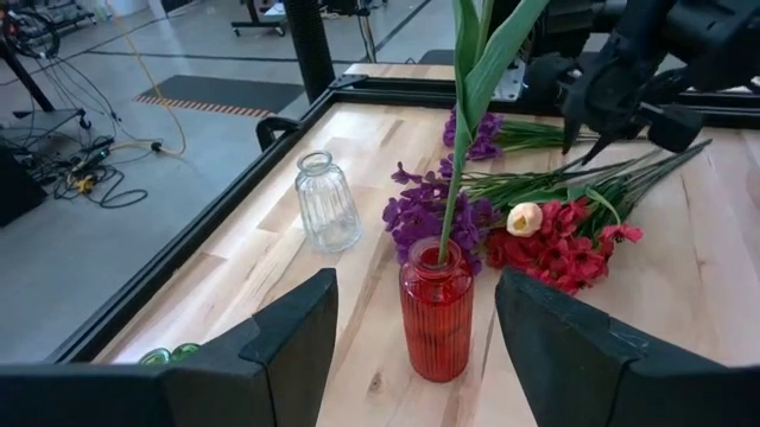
1. Please report the distance between the lens and the red vase @ (436, 285). [centimeters]
~24.7 centimeters
2. What's the lateral misalignment of the cream tulip @ (526, 215) relative to the jaws? [centimeters]
Right by 12.2 centimeters
3. Should you shift left or right to be lined up with the red vase @ (436, 285)?
Right
4. how about the red vase @ (436, 285), up or down from the gripper axis in the gripper cam?
Down
5. By how much should the gripper move forward to bring its tips level with the cream tulip @ (526, 215)? [centimeters]
~24.0 centimeters
